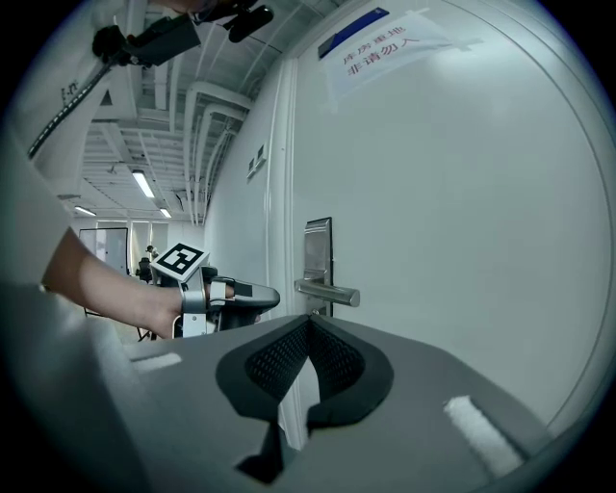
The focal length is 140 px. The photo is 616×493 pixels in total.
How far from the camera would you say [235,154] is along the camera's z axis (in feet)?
3.525

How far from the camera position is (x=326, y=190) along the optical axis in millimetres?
286

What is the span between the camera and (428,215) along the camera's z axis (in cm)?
15.1

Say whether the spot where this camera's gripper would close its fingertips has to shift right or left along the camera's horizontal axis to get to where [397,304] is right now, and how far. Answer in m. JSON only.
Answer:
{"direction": "right", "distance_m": 0.132}

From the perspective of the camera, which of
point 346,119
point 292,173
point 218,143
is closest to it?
point 346,119

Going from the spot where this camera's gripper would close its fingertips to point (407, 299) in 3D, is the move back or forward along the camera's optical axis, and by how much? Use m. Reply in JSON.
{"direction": "forward", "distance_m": 0.062}

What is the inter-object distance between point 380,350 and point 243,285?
19.5 cm

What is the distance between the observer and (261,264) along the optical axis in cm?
52.7

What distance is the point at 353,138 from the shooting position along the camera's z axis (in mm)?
230

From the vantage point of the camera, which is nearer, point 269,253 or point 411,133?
point 411,133

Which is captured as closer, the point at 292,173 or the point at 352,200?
the point at 352,200

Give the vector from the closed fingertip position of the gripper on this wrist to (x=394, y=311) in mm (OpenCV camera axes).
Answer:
(129, 42, 75)

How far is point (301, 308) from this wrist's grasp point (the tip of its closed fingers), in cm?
25.0

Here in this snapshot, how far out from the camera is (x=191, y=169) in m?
1.674

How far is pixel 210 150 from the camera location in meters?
1.497

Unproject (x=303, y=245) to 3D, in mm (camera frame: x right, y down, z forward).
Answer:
(-14, -1, 337)

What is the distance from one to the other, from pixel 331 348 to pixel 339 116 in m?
0.385

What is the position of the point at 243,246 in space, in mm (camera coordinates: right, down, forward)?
(-347, 3, 719)

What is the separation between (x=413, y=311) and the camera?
16.1 cm

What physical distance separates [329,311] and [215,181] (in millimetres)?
2834

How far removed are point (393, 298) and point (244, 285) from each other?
21.8 centimetres

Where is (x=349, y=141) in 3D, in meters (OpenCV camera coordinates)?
(0.077, -0.198, 0.237)

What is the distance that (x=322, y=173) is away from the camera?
292 millimetres

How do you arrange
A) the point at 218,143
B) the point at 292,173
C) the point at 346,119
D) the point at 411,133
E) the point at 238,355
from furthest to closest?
the point at 218,143 > the point at 292,173 > the point at 346,119 > the point at 411,133 > the point at 238,355

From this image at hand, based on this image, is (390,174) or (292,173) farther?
(292,173)

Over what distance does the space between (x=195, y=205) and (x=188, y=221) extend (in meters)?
1.909

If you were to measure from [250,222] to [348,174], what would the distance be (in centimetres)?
51.6
